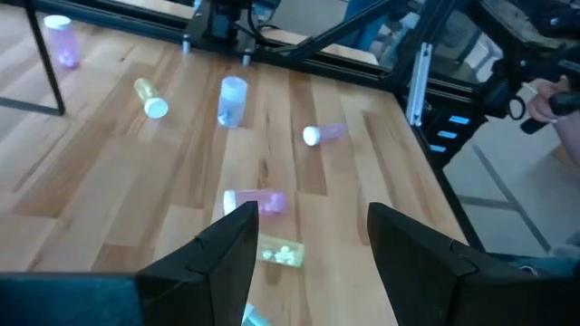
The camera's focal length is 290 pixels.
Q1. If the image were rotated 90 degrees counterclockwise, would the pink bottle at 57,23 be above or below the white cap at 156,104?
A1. below

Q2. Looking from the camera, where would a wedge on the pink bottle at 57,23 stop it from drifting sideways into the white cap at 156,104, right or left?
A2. right

